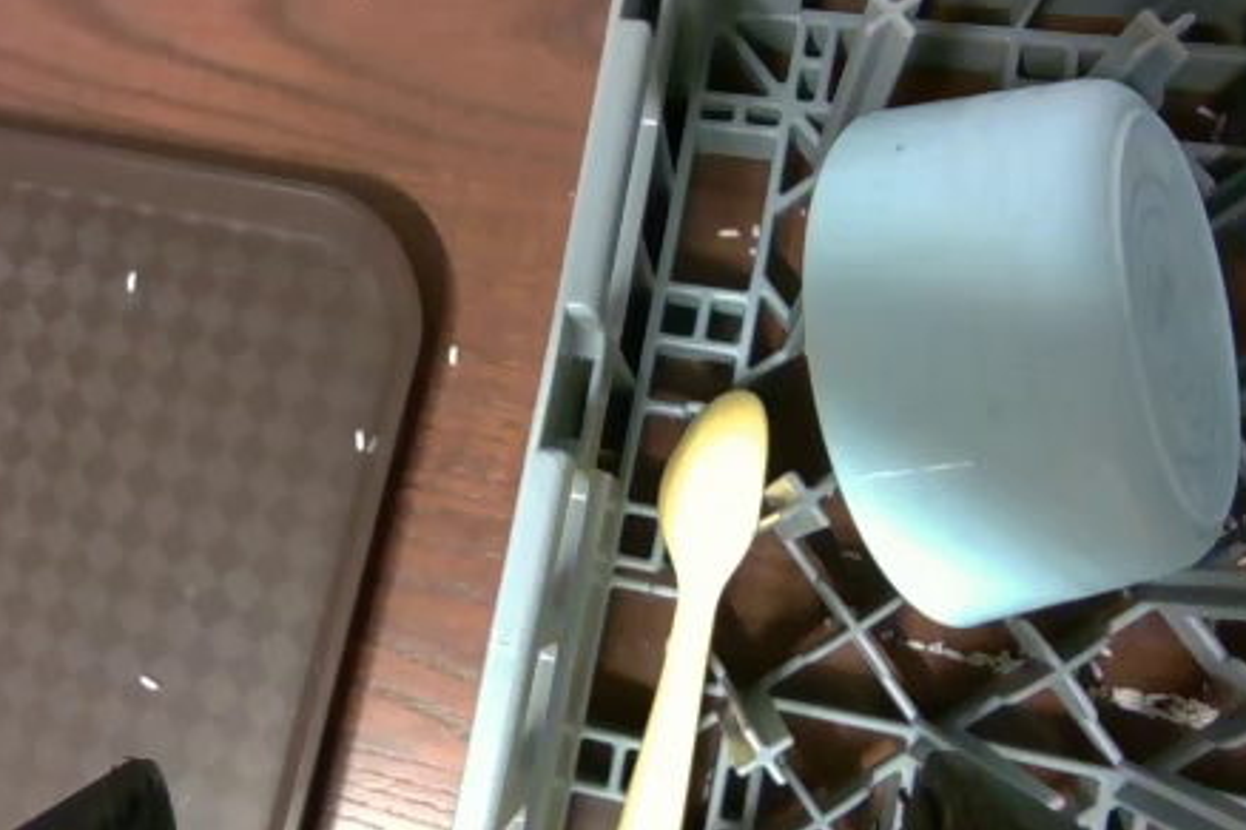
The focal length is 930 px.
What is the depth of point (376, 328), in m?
0.30
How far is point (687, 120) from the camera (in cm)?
27.8
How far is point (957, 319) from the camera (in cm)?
16.4
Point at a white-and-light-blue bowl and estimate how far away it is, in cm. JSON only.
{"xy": [1016, 331], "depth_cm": 16.1}
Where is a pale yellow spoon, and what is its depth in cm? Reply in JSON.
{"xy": [672, 675], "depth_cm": 24.9}
